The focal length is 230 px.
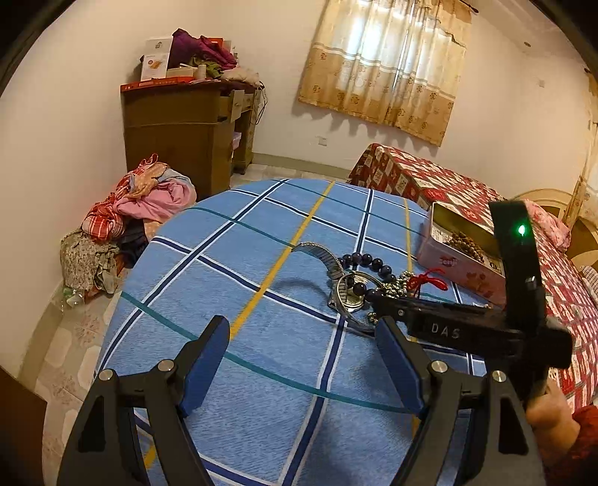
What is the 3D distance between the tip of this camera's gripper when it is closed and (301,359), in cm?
5.3

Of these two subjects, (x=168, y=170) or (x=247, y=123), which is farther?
(x=247, y=123)

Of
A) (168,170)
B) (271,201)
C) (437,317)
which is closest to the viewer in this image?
(437,317)

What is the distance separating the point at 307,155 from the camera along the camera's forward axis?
6.899 ft

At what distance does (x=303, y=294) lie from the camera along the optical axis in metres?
0.218

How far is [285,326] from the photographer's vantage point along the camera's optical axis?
0.605ft

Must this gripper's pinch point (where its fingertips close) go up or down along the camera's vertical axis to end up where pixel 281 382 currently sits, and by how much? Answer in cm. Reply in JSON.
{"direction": "down", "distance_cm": 5.2}

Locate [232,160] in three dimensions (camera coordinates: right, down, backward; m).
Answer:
(-0.589, -0.830, -1.778)

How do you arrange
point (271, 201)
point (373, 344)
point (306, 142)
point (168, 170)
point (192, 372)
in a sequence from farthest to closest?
point (306, 142)
point (168, 170)
point (271, 201)
point (373, 344)
point (192, 372)

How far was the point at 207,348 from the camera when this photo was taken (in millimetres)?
85

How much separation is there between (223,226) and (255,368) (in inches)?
6.90

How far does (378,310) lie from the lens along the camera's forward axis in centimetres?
20.3

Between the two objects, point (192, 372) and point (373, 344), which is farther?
point (373, 344)

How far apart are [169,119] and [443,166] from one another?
251.7cm

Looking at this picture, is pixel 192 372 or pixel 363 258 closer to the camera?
pixel 192 372

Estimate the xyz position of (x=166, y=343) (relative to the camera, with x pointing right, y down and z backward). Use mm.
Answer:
(-100, 63, -140)

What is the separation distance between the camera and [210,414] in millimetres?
112

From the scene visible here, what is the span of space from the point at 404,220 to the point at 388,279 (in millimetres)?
186

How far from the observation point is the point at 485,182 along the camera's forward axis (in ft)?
6.648

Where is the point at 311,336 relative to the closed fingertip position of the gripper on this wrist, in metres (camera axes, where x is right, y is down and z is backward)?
(0.008, 0.030, -0.052)

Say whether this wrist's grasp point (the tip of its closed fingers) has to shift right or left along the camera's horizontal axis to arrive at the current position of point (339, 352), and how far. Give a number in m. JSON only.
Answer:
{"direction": "right", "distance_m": 0.031}

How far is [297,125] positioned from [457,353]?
2.182 meters

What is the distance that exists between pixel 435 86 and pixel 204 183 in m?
2.217

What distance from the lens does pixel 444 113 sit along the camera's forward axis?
162.0cm

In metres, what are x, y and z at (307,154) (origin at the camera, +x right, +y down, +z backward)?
(0.052, -1.007, -2.098)

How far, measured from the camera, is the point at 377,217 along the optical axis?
1.216 ft
